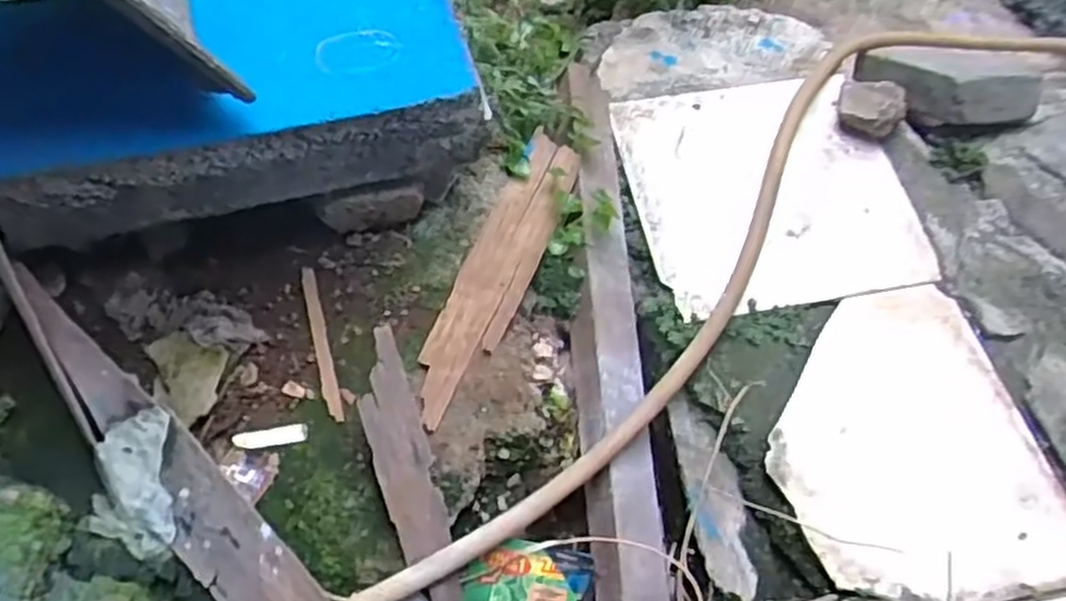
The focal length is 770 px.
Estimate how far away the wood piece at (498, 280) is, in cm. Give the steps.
Edge pixels: (567, 146), (425, 428)
Real size ≈ 30.3 cm
Size in pixels = √((567 − 425)² + (428 − 146)²) = 316 px
Distance from the camera = focal length × real size / size in pixels = 770 × 30.3 / 316 = 73.8 cm
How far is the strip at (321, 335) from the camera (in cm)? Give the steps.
Edge pixels: (305, 267), (336, 422)
Real size ≈ 14.4 cm
Size in pixels = √((336 − 305)² + (422 − 267)²) = 158 px
Distance from the camera = focal length × real size / size in pixels = 770 × 14.4 / 158 = 70.2 cm
